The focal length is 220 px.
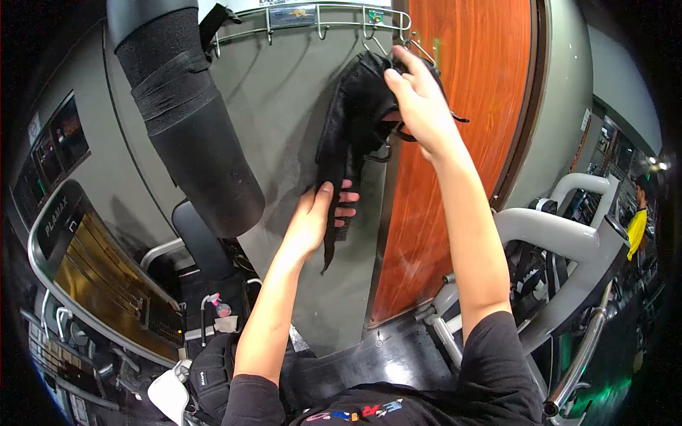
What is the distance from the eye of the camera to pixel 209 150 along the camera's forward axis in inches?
7.55

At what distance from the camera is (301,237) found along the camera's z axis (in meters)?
0.296

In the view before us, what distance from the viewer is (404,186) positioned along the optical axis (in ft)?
1.814

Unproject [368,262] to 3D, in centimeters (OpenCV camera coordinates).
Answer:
(8.3, 10.9, 61.0)

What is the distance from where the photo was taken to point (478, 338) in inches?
8.37

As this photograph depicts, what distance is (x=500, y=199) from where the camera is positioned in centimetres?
79.5

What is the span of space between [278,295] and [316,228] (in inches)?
4.36

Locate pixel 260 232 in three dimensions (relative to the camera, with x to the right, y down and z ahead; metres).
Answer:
(-0.147, 0.017, 0.392)

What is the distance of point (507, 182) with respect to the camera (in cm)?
74.5

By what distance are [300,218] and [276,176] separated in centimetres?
8.6

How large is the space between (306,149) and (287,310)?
0.250 m

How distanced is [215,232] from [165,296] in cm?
189.3

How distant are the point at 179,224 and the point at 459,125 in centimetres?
144.0

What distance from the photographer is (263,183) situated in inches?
12.76

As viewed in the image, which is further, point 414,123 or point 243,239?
point 243,239

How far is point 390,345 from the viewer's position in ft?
4.277

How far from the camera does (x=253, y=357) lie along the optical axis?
27.8cm

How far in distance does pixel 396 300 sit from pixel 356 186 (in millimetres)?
976

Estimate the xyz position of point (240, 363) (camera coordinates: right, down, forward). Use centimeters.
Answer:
(-16.4, 23.3, 28.1)
